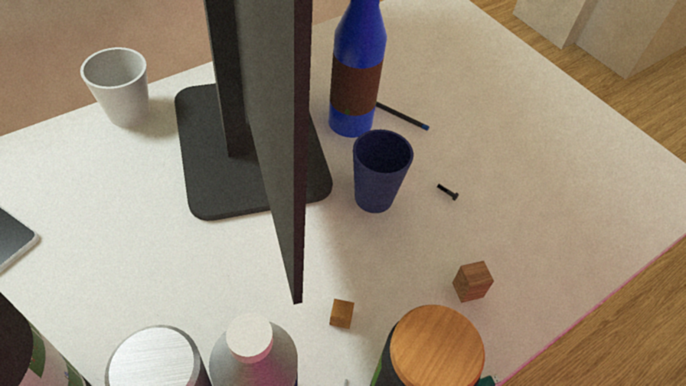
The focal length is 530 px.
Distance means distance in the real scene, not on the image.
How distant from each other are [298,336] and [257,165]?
0.22 meters

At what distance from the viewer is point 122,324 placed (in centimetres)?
51.9

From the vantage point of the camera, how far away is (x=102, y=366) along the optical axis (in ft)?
1.62

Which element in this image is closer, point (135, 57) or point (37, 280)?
point (37, 280)

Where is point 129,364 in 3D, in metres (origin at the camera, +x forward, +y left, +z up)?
(0.377, 0.152, -0.122)

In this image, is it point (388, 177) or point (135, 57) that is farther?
point (135, 57)

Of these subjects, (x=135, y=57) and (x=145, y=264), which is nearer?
(x=145, y=264)

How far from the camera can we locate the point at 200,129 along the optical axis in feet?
2.19

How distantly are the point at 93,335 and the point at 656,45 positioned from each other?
182.9cm

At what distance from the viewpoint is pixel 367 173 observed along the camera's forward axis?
0.56m

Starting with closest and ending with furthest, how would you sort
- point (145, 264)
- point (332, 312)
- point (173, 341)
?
point (173, 341) → point (332, 312) → point (145, 264)

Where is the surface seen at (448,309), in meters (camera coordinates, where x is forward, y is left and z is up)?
(0.402, -0.080, -0.089)

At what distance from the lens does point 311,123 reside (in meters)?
0.69

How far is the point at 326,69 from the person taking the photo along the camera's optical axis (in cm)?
76.9

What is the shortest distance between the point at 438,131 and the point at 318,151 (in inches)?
6.64

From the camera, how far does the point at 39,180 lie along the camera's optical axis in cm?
61.4

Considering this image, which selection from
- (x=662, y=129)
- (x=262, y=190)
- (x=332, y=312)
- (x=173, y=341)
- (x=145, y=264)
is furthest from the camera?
(x=662, y=129)

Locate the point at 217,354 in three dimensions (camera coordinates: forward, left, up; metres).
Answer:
(0.378, 0.090, -0.116)

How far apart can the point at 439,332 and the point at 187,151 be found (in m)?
0.40

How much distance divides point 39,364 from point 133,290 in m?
0.19

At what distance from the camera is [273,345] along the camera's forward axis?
14.47 inches

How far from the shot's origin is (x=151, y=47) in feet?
2.94
